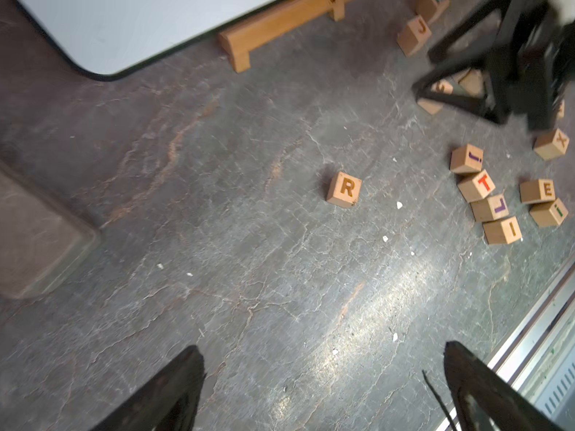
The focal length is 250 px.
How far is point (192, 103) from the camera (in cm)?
27.9
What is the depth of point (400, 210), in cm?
33.2
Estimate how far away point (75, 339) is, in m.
0.228
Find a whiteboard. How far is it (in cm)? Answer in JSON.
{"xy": [109, 34], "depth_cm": 19.5}
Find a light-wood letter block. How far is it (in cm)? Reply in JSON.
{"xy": [344, 190], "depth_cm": 28.3}
